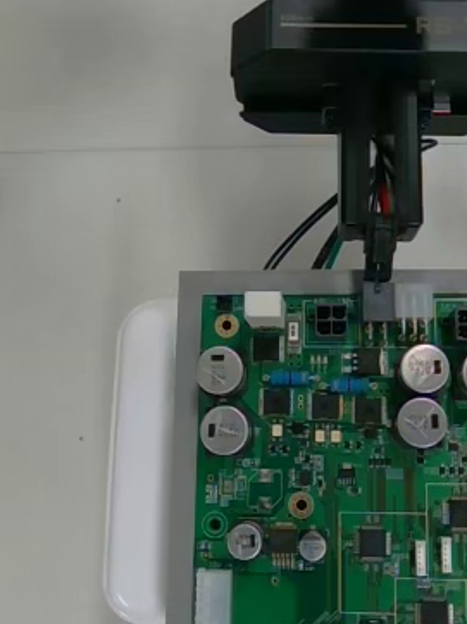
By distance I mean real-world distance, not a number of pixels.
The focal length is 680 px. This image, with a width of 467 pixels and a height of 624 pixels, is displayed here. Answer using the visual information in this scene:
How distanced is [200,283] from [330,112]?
0.305 feet

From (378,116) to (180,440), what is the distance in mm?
152

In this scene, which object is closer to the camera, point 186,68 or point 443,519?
point 443,519

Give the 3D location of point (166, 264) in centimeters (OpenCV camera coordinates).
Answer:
(-4.2, -3.0, 44.1)

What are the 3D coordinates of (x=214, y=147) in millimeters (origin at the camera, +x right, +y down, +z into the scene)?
(-12, -109, 454)

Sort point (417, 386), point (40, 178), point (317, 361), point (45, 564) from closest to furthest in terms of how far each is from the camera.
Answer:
point (417, 386)
point (317, 361)
point (45, 564)
point (40, 178)

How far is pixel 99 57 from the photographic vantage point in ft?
1.584

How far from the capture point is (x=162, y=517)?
297 millimetres

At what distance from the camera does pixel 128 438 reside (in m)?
0.310

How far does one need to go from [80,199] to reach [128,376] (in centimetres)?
18.6

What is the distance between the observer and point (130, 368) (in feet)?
1.040

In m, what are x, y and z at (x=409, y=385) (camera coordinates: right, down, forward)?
(0.063, 0.026, 0.239)

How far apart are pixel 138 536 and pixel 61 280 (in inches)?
8.04

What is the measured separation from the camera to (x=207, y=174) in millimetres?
450

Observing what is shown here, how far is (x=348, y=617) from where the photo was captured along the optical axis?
24.2 centimetres

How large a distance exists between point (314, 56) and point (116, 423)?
181 millimetres

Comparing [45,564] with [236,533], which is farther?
[45,564]

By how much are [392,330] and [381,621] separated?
0.107 m

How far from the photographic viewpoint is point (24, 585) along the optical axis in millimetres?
409

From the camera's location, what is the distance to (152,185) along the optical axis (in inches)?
17.89

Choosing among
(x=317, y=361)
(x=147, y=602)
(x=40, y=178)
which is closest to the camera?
(x=317, y=361)

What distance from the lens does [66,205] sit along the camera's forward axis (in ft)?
1.512

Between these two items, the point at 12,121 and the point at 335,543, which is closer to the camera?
the point at 335,543
